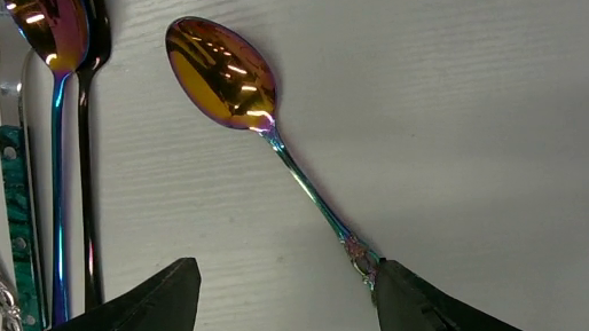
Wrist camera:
Along the approach direction, how far is the teal handle at 12,139 past the fingertips? Tell me briefly. Around 7.5 centimetres forward.
Operator question: is the iridescent spoon at 224,75 on the right of the gripper? (yes/no) No
is the teal handle at 12,139 more right than the gripper fingers
(yes/no) No
